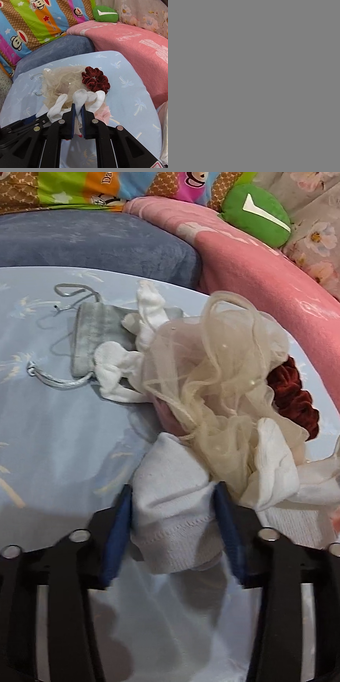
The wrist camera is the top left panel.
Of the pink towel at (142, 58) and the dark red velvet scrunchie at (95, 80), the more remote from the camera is the pink towel.
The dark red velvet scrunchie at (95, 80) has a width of 7 cm.
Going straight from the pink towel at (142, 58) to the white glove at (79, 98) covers 33 cm.
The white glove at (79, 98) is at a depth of 13 cm.
